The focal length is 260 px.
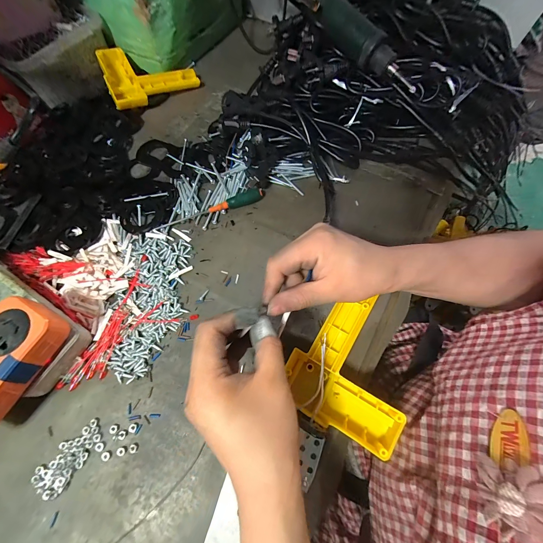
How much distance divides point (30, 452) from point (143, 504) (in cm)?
12.9

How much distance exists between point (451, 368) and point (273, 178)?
314mm

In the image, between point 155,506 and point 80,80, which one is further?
point 80,80

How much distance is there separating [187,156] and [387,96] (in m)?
0.33

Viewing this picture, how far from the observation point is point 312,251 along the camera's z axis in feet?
0.64

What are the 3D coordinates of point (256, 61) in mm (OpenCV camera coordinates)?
(-33, -462, 573)

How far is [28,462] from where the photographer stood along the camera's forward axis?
256 millimetres

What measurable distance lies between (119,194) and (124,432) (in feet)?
1.03

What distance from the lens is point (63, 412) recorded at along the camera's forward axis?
0.894 feet

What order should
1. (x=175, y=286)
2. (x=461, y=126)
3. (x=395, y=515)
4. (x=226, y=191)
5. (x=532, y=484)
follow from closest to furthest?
(x=532, y=484)
(x=395, y=515)
(x=175, y=286)
(x=226, y=191)
(x=461, y=126)

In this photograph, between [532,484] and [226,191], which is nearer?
[532,484]

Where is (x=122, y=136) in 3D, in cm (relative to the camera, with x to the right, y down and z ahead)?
(-26.2, -23.8, 45.8)

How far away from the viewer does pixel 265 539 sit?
143 mm

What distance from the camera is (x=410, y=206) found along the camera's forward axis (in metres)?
0.37

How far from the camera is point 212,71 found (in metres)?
0.59

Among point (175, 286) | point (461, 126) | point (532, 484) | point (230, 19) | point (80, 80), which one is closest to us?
point (532, 484)

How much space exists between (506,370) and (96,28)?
793 mm

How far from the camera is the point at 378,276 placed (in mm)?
201

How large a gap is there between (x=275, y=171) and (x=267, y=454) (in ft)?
1.14

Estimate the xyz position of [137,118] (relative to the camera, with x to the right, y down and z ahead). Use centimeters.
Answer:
(-24.3, -27.7, 47.2)

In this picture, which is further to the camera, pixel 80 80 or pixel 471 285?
pixel 80 80

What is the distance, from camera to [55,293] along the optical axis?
31.9cm

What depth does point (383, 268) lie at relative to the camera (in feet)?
0.65
